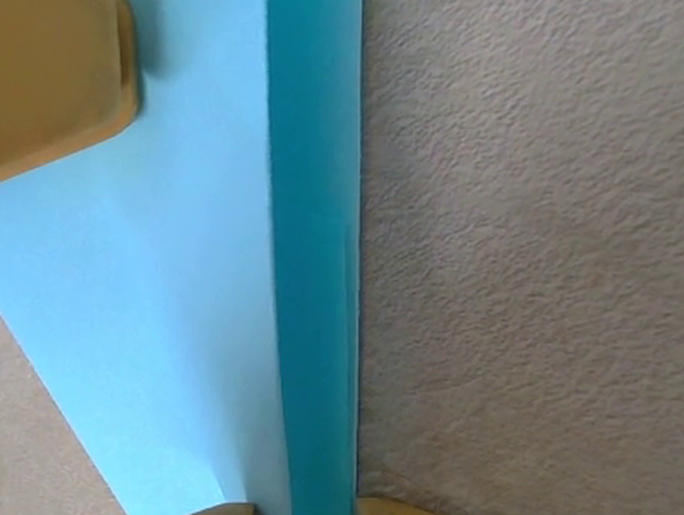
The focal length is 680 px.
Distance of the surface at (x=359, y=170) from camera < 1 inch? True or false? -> False.
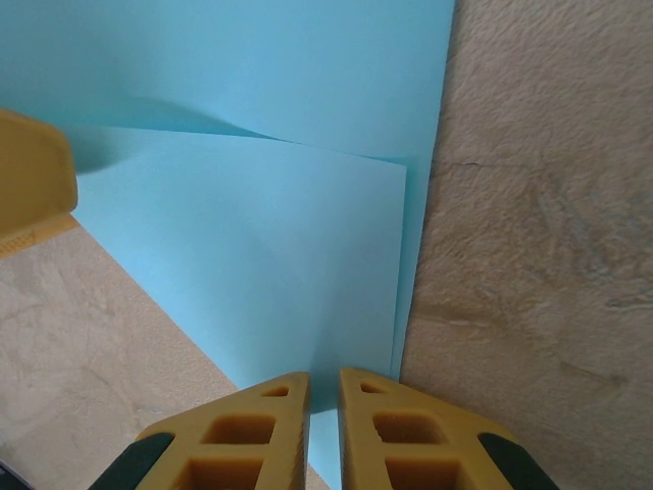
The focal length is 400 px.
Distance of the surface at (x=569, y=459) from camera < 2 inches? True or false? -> False.
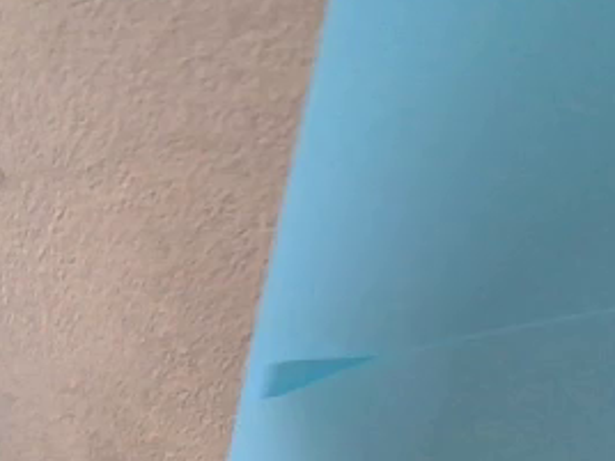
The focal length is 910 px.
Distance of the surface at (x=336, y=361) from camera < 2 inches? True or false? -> False.
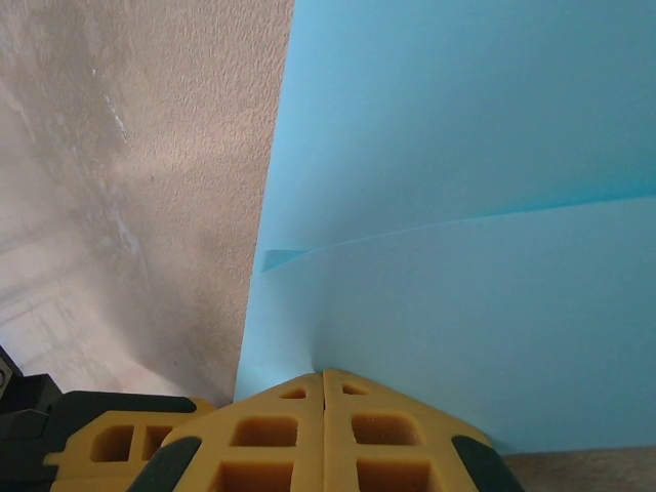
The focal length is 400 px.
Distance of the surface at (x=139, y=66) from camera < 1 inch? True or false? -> False.
